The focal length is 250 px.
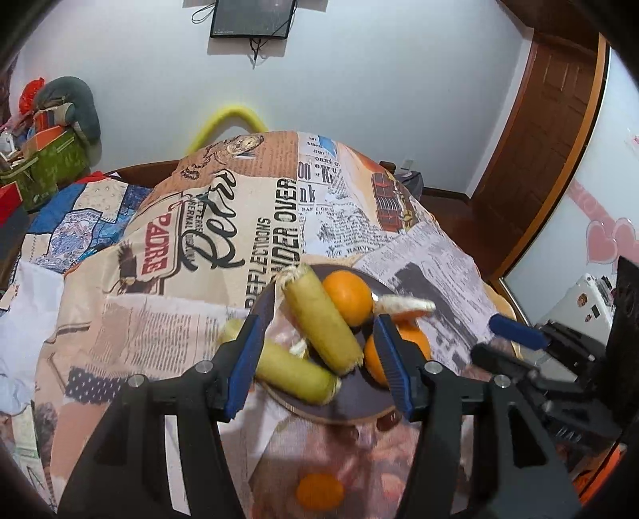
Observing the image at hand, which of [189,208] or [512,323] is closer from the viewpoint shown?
[512,323]

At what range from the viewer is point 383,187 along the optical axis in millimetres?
584

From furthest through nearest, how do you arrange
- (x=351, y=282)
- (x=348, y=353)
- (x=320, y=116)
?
(x=320, y=116), (x=351, y=282), (x=348, y=353)

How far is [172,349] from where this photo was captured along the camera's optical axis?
0.202m

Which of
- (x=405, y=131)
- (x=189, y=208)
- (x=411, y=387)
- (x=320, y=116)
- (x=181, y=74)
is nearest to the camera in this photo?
(x=411, y=387)

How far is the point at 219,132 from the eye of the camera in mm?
1192

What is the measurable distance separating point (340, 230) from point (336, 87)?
1.223m

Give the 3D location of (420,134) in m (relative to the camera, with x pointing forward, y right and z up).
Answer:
(1.556, 0.744, 0.914)

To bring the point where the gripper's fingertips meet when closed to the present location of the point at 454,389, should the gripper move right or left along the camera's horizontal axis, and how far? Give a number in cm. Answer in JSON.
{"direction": "right", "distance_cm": 4.3}

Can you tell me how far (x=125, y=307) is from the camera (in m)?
0.218

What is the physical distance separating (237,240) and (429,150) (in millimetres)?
1835

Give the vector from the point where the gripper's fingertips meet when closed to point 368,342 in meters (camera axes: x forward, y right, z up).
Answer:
(0.098, 0.048, -0.048)

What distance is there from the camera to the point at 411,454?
0.169m

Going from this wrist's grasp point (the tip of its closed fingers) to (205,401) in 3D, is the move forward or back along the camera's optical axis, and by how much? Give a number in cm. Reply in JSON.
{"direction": "back", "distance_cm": 7.0}

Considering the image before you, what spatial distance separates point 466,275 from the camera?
0.399 meters

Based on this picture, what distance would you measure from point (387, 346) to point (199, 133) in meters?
1.504

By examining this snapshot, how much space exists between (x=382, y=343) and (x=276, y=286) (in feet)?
0.619

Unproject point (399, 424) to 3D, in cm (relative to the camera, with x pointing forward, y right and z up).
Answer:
(19.5, 7.9, -16.7)

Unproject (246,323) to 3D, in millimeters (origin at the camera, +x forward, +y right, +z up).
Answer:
(105, -33, -30)

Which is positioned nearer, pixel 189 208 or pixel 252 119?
pixel 189 208

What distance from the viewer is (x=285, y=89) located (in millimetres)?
1138

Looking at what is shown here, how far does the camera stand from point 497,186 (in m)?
1.709

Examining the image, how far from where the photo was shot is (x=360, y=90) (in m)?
1.234

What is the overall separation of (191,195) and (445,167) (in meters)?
2.053

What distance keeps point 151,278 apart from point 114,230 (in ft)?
1.709

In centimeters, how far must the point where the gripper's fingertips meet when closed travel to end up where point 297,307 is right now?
9.2

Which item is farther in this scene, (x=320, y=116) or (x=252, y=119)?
(x=320, y=116)
